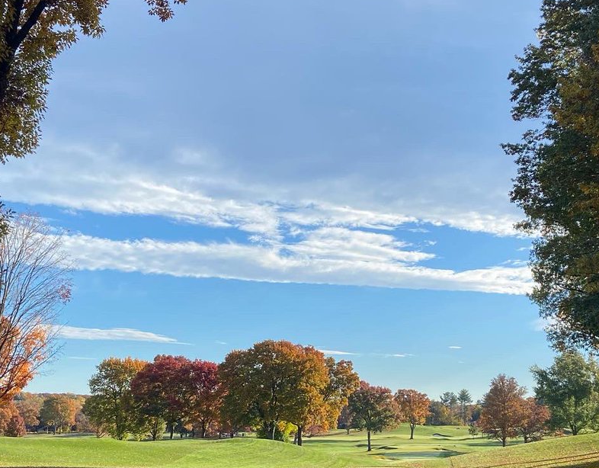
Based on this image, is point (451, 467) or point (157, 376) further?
point (157, 376)

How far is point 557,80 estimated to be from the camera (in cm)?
2624

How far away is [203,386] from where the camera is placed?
7681 centimetres

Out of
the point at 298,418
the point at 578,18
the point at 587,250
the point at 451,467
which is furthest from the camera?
the point at 298,418

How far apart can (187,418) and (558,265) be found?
62.6m

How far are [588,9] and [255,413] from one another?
52467 millimetres

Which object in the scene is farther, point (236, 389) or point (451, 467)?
point (236, 389)

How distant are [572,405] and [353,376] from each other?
87.4 ft

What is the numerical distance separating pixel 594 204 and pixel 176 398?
6489 cm

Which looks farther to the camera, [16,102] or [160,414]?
[160,414]

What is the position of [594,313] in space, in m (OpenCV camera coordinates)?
(12.96, 3.51, 24.33)

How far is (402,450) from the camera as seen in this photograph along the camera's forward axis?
77675 mm

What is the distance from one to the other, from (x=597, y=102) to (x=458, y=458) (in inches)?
1543

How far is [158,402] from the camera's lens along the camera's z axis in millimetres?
75330

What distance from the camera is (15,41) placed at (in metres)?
16.0

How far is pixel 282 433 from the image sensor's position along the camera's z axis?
72.6 m

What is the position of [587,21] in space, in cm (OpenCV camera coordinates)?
(1224, -898, 2424)

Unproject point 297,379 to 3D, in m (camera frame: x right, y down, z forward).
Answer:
(-0.15, 16.30, 63.09)

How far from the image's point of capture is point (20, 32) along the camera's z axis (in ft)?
52.6

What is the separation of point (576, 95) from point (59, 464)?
3759 centimetres

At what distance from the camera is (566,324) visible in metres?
30.8

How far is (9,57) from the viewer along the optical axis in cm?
1589

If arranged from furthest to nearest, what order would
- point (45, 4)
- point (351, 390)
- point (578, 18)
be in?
1. point (351, 390)
2. point (578, 18)
3. point (45, 4)
